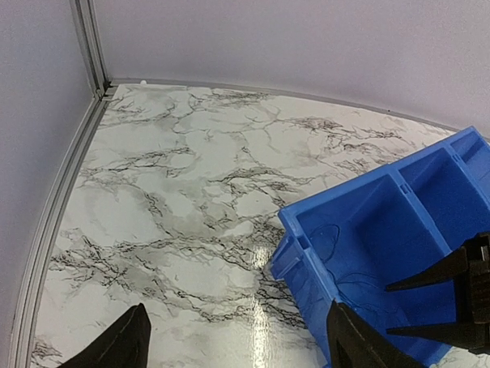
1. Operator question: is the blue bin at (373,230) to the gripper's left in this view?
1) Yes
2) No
2
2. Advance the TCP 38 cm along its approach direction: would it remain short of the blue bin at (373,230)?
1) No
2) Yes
1
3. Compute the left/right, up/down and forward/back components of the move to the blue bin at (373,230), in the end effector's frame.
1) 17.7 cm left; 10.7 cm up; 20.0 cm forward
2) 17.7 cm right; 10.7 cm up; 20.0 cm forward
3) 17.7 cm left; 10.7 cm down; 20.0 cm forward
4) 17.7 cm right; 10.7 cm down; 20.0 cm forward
4
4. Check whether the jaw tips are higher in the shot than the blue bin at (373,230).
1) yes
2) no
2
